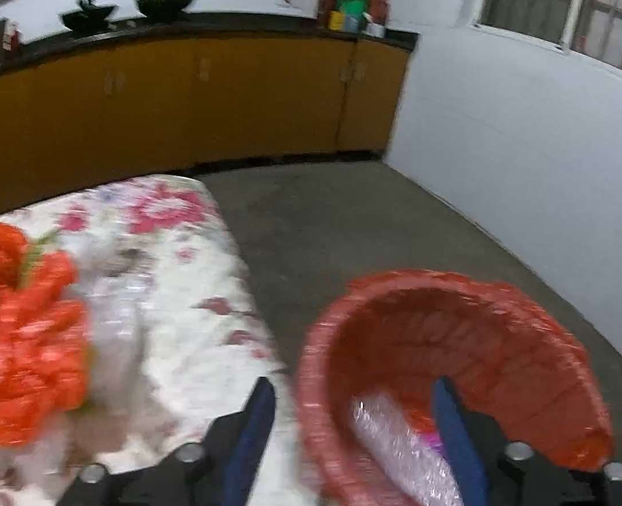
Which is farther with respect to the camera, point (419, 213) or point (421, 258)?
point (419, 213)

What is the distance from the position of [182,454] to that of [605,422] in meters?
0.326

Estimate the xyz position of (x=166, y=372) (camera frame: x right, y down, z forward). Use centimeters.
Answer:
(-10.2, 7.8, 21.7)

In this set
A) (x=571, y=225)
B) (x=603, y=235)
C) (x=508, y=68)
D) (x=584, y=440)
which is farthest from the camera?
(x=508, y=68)

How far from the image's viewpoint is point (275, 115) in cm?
167.7

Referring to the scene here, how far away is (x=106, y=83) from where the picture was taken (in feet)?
3.940

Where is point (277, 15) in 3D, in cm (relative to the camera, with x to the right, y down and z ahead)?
(-25.4, -148.2, 181.4)

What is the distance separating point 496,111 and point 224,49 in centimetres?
125.4

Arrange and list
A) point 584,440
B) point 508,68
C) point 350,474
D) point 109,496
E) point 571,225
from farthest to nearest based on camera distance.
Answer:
point 508,68 → point 571,225 → point 584,440 → point 350,474 → point 109,496

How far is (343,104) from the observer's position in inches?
70.71

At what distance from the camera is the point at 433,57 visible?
1.619 metres

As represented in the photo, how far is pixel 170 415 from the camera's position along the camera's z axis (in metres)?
0.191

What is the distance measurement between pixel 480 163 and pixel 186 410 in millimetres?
1659

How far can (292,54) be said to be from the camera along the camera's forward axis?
59.58 inches

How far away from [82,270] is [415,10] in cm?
214.0

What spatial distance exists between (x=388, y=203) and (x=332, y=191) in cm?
27.3

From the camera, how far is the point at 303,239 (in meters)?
1.317

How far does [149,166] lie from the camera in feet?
4.995

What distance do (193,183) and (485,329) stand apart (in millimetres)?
425

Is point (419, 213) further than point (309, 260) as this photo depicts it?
Yes

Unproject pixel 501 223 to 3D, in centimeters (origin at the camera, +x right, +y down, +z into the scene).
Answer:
(87.1, -15.8, 145.3)

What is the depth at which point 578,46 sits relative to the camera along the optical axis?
999mm

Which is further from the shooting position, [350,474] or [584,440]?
[584,440]
